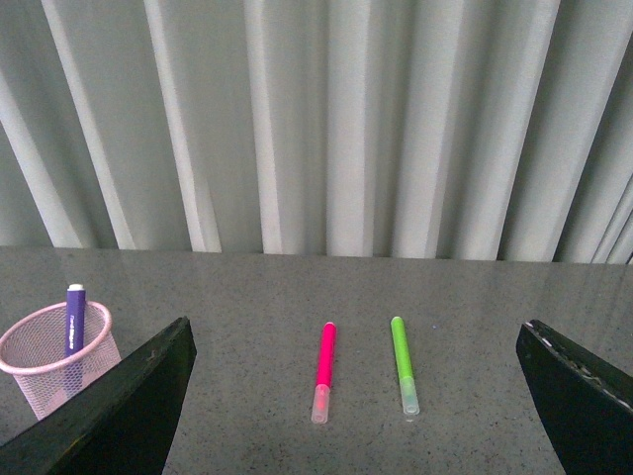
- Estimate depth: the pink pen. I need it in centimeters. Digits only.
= 42.1
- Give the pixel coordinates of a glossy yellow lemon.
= not in frame
